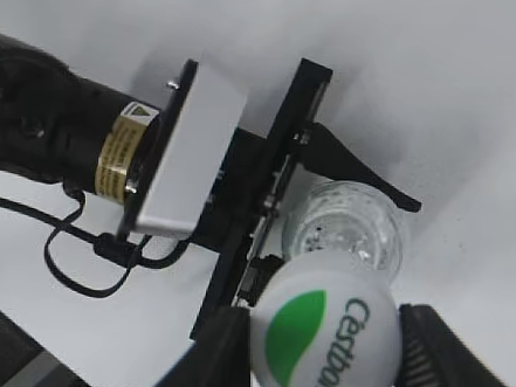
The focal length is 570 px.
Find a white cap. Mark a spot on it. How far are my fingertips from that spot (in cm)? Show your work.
Where the fingertips would meet: at (327, 350), depth ~ 12.1 cm
White cap: at (325, 350), depth ~ 10.9 cm
Ahead = object depth - fingertip depth = 10.9 - 12.1 = -1.2 cm
Right of the fingertips ~ 0.0 cm
Down from the fingertips ~ -0.3 cm
Distance = sqrt(ahead**2 + right**2 + down**2) = sqrt((-1.2)**2 + 0.0**2 + (-0.3)**2) = 1.2 cm
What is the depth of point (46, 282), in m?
0.386
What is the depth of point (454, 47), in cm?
35.3
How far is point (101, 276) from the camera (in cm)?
38.2
